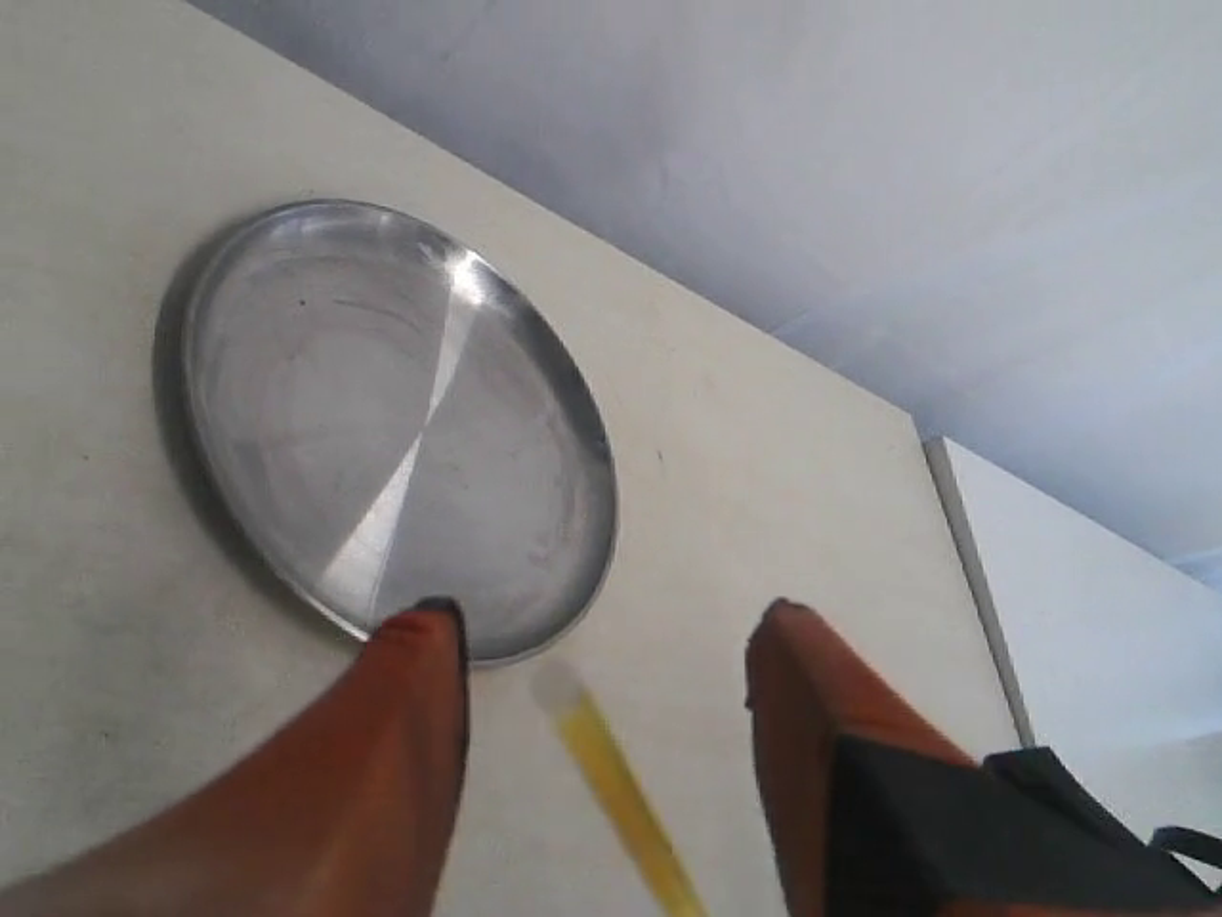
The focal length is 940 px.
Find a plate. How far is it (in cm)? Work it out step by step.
Position in the image: (401, 434)
Opposite edges: (238, 229), (557, 635)
Span in the image = √((557 − 238)² + (635 − 229)²) = 516 px
Physical span ≈ 24.9 cm
Depth = focal length × physical span / span in the image = 940 × 24.9 / 516 = 45.4 cm
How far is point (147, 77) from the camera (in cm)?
45.9
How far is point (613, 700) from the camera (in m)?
0.502
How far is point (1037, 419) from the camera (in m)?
1.199
